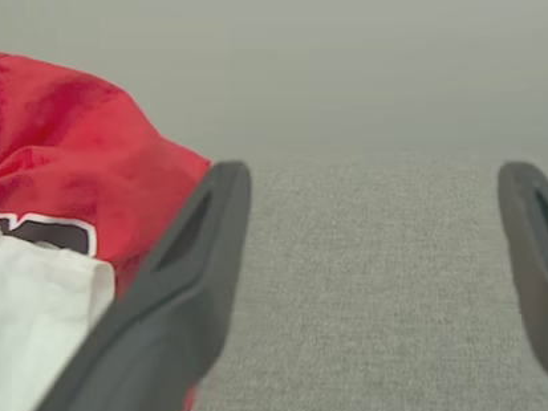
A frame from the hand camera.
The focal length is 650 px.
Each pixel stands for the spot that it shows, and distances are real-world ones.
| the spot at pixel (124, 374)–the spot at pixel (244, 355) distance | 0.218 m |
| 3D dist the spot at pixel (94, 273) to the spot at pixel (145, 7) | 0.554 m |
| the spot at pixel (243, 329)/the spot at pixel (124, 374) farther from lens | The spot at pixel (243, 329) |
| the spot at pixel (406, 133) camera range | 0.738 m |
